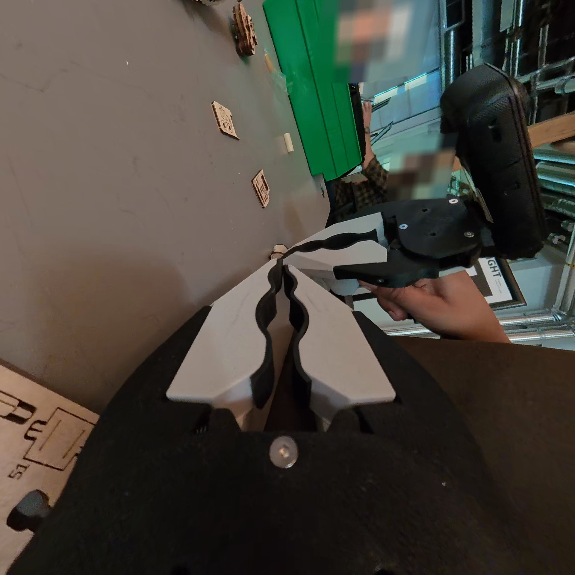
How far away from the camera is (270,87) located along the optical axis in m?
0.344

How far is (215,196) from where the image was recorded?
0.568 feet

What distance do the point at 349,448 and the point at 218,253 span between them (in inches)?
5.57

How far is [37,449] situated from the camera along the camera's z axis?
0.067m

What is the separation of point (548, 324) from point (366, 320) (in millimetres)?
3989

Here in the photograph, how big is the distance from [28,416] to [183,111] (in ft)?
0.573

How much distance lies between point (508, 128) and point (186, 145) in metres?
0.174

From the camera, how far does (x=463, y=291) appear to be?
0.199 m

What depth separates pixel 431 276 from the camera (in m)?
0.165

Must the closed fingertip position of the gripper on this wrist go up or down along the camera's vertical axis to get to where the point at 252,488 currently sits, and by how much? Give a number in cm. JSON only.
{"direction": "down", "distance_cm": 5.2}

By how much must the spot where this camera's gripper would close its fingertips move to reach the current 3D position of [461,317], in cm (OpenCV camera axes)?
(14.3, 3.9, 4.5)

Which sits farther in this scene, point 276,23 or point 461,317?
point 276,23

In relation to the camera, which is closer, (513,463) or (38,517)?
(38,517)

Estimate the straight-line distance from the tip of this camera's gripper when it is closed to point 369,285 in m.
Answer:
0.090

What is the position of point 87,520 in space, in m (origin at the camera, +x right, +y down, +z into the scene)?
(-0.034, 0.040, 0.041)

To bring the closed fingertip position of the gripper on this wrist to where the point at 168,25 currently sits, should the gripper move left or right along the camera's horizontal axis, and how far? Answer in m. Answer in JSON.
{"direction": "left", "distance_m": 0.078}

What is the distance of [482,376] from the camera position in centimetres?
18.7

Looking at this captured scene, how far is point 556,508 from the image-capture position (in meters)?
0.118

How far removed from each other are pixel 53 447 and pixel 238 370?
5.8 centimetres

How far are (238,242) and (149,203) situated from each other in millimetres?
78

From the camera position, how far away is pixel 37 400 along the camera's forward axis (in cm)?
6.9

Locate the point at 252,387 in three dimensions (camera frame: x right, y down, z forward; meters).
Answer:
(-0.010, 0.029, 0.069)

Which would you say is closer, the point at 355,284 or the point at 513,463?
the point at 513,463

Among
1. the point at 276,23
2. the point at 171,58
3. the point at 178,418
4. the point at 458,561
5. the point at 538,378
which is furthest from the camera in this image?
the point at 276,23

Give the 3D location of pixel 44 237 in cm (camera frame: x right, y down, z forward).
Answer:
(-8.0, -1.7, 7.9)

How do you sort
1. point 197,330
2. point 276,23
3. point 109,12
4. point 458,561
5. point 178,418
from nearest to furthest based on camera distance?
1. point 458,561
2. point 178,418
3. point 197,330
4. point 109,12
5. point 276,23

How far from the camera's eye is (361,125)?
1.496m
